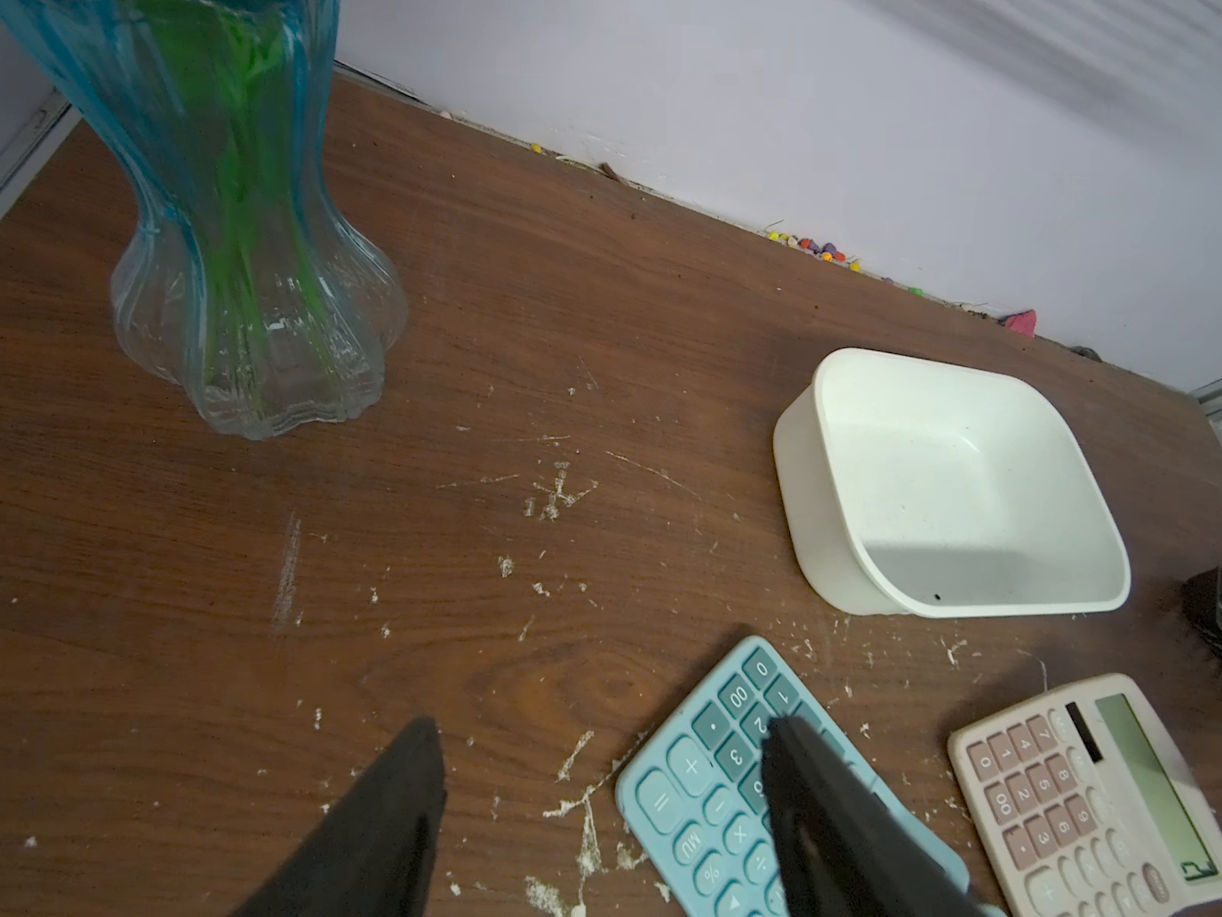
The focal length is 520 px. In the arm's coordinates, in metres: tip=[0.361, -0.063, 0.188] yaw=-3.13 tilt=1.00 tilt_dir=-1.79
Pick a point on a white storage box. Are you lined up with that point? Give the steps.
White storage box: at (946, 507)
Spot straight below the gripper: (473, 746)
Offset right in the picture ≈ 0.339 m
Offset up in the picture ≈ 0.151 m
Picture right, in the arm's axes = (cos(yaw), sin(yaw)) = (cos(-3.13), sin(-3.13)) = (-1.000, -0.012)
Picture up, in the arm's axes = (-sin(yaw), cos(yaw)) = (0.012, -1.000)
Move = offset right × picture right + offset up × picture up = 0.339 × (-1.000, -0.012) + 0.151 × (0.012, -1.000) = (-0.337, -0.155) m
Goal = tip + move = (0.361, -0.063) + (-0.337, -0.155) = (0.024, -0.218) m
Length of the move = √((-0.337)² + (-0.155)²) = 0.371 m
Lined up (within 0.02 m)? 0.371 ≥ 0.02, so no
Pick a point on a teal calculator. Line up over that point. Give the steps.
Teal calculator: at (692, 797)
Spot straight below the gripper: (473, 746)
Offset right in the picture ≈ 0.103 m
Offset up in the picture ≈ -0.020 m
Picture right, in the arm's axes = (cos(yaw), sin(yaw)) = (cos(-3.13), sin(-3.13)) = (-1.000, -0.012)
Picture up, in the arm's axes = (-sin(yaw), cos(yaw)) = (0.012, -1.000)
Move = offset right × picture right + offset up × picture up = 0.103 × (-1.000, -0.012) + (-0.020) × (0.012, -1.000) = (-0.103, 0.019) m
Goal = tip + move = (0.361, -0.063) + (-0.103, 0.019) = (0.258, -0.044) m
Length of the move = √((-0.103)² + 0.019²) = 0.105 m
Lined up before moving (within 0.02 m)? 0.105 ≥ 0.02, so no
